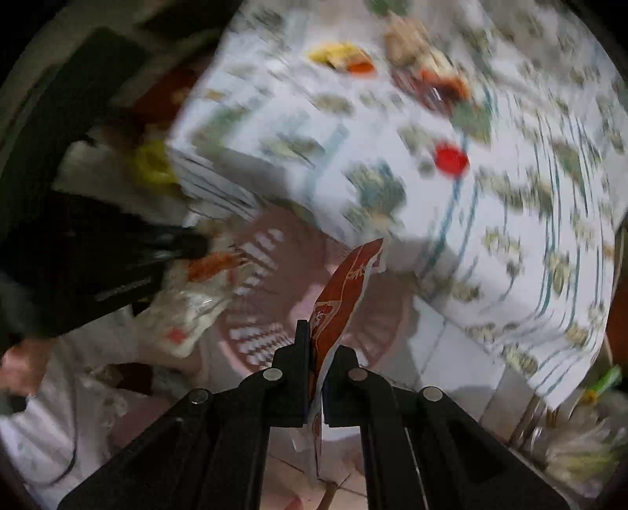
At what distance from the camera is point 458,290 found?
0.501 feet

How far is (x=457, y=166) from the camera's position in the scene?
15.8cm

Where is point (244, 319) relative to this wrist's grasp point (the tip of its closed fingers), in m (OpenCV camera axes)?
(-0.108, 0.049, 0.226)

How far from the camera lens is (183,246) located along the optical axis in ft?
0.51

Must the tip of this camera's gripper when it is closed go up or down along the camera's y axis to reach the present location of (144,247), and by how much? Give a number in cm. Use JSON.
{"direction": "up", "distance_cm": 4.6}

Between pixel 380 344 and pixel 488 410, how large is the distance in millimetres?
403

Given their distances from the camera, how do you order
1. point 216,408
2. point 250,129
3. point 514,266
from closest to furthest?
point 216,408
point 514,266
point 250,129

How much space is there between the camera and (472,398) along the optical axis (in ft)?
1.24

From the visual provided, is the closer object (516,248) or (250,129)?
(516,248)

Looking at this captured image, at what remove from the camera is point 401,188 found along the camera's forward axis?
160 mm

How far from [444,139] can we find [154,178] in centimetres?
47.1

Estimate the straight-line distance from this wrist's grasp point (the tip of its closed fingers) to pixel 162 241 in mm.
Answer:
113

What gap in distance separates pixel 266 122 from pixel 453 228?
185mm

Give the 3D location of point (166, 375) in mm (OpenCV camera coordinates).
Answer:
(-313, 236, 403)

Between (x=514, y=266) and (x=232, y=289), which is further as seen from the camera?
(x=232, y=289)

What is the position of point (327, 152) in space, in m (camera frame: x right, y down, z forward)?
(0.011, -0.088, 0.176)

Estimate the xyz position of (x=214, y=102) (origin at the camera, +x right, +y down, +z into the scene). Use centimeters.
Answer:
(-11.6, -18.9, 22.0)

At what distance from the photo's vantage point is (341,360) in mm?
89

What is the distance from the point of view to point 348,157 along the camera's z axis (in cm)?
17.2

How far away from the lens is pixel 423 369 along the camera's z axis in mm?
415

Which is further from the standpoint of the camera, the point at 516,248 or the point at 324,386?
the point at 516,248

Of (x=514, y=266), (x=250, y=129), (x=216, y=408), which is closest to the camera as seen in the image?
(x=216, y=408)

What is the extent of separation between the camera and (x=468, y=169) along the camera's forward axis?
15.6 centimetres

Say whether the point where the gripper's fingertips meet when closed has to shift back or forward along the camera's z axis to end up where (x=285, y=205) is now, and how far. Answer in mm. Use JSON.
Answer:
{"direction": "forward", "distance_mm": 65}

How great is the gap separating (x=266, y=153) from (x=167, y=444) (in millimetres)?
201

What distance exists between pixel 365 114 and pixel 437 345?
1.415 ft

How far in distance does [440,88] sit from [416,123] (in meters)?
0.07
